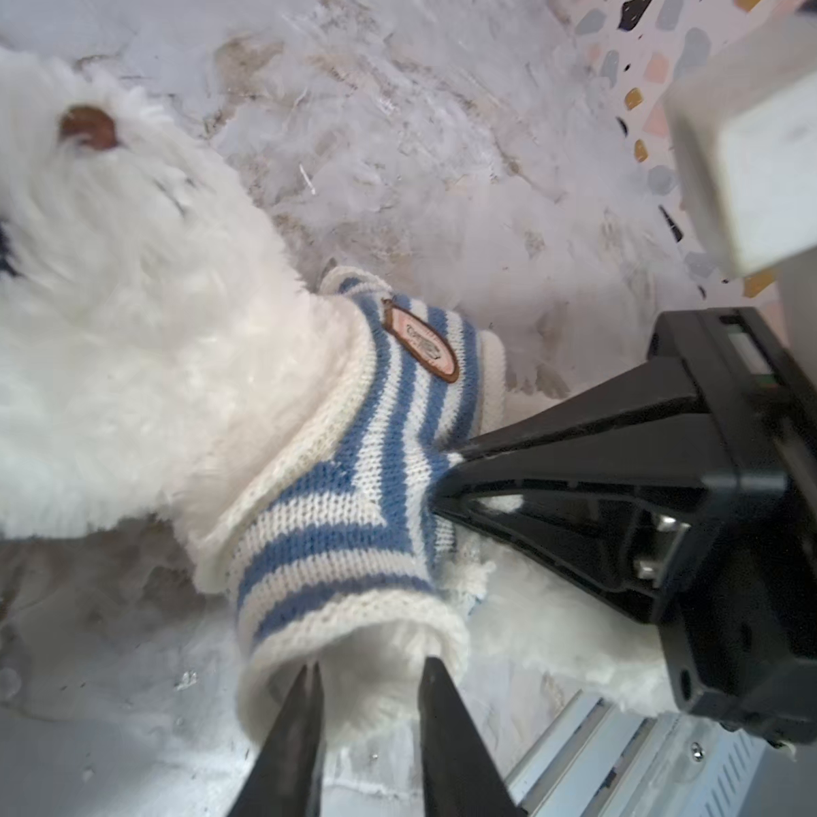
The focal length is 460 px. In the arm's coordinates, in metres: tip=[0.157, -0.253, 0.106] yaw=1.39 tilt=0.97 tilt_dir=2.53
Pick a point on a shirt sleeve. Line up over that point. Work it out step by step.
Shirt sleeve: pixel (348, 566)
Spot straight below the gripper: (337, 689)
Gap right in the picture ≈ -0.001 m
Gap up in the picture ≈ 0.025 m
Picture right, in the arm's axes = (cos(yaw), sin(yaw)) = (cos(1.39), sin(1.39)) = (0.180, 0.984)
Picture up, in the arm's axes = (-sin(yaw), cos(yaw)) = (-0.984, 0.180)
Move = gap right · picture right + gap up · picture up = -0.001 · (0.180, 0.984) + 0.025 · (-0.984, 0.180) = (-0.025, 0.004) m
New position = tip + move = (0.157, -0.253) + (-0.025, 0.004) = (0.132, -0.249) m
Length of the move = √((-0.025)² + 0.004²) = 0.025 m
Lined up before moving (within 0.02 m)? 0.025 ≥ 0.02, so no
